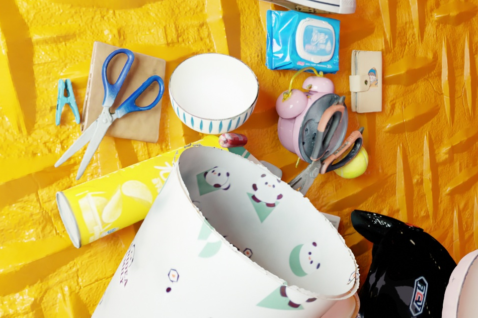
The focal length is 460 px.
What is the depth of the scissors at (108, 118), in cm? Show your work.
Opposite edges: (134, 54), (75, 178)
Actual size parallel to the image plane: about 16.6 cm
Size in the image = sqrt((134 - 75)^2 + (178 - 54)^2) = 137 px
Distance = focal length * actual size / size in the image = 460 * 16.6 / 137 = 55.7 cm
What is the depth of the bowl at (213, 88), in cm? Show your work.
Opposite edges: (169, 93), (258, 93)
Actual size parallel to the image plane: about 12.0 cm
Size in the image = 258 - 169 = 89 px
Distance = focal length * actual size / size in the image = 460 * 12.0 / 89 = 62.0 cm
